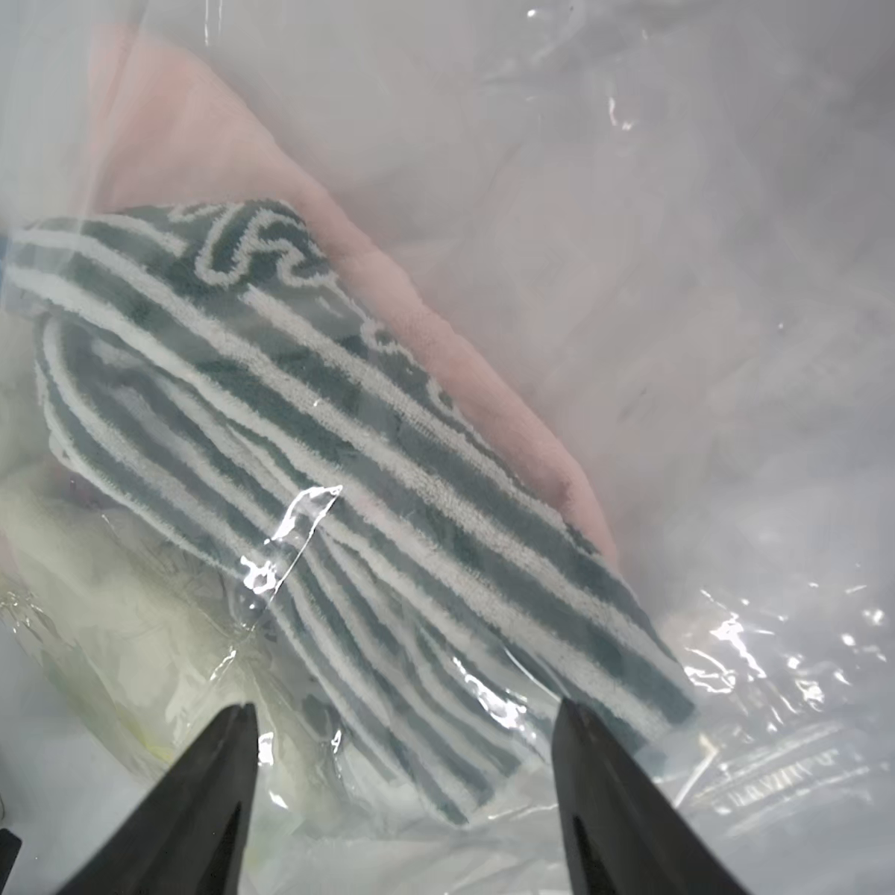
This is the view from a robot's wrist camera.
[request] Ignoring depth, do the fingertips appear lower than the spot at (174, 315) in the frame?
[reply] yes
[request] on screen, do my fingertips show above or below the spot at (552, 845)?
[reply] above
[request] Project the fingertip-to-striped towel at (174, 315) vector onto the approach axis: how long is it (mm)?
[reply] 96
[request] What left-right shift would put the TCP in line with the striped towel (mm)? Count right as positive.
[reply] -75
